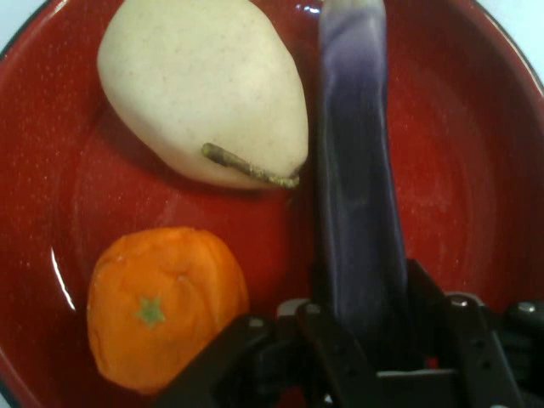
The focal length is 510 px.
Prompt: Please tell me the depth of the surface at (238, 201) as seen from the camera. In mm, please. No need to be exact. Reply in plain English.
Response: The photo places the surface at (238, 201) at a depth of 234mm.

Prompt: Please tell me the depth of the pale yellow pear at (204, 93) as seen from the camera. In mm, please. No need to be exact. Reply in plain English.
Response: The photo places the pale yellow pear at (204, 93) at a depth of 182mm.

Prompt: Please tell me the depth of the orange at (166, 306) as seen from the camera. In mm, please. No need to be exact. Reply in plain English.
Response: The photo places the orange at (166, 306) at a depth of 172mm.

